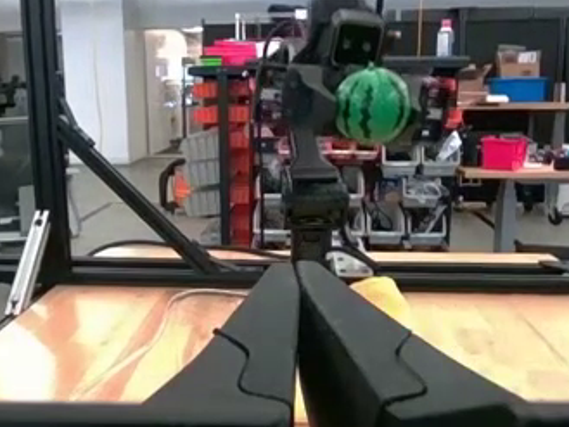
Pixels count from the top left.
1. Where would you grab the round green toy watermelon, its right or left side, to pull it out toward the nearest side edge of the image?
right
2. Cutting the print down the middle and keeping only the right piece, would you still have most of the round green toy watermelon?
yes
